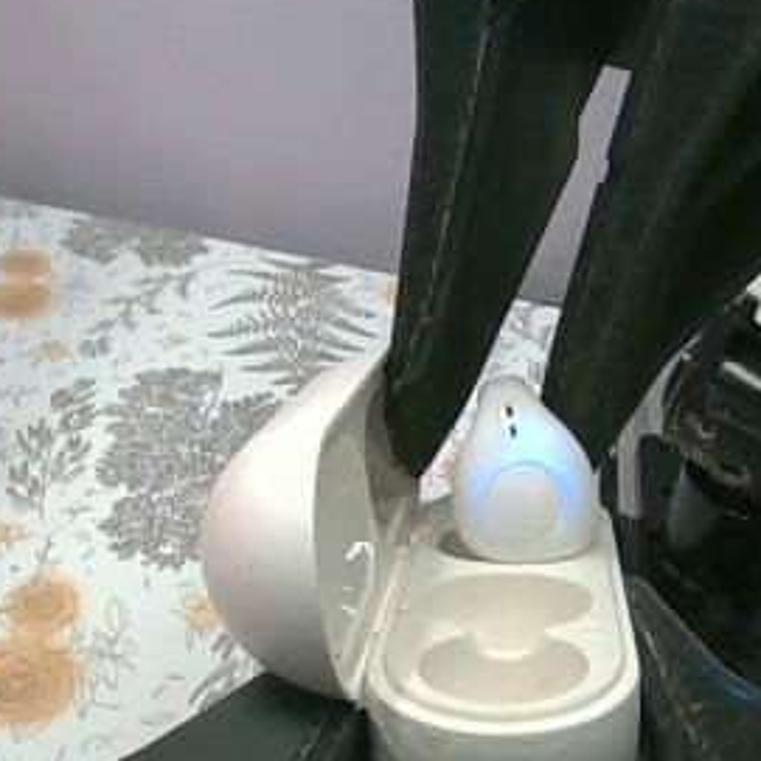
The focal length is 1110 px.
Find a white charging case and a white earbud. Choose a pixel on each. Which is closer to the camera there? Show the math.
White charging case: pixel (492, 675), depth ≈ 9.3 cm
White earbud: pixel (523, 478), depth ≈ 11.8 cm
Depths: 9.3 < 11.8
Closer: white charging case
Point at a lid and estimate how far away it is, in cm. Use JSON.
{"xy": [310, 509], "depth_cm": 9.2}
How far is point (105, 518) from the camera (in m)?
0.51
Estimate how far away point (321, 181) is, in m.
0.74
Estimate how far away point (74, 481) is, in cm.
52.8
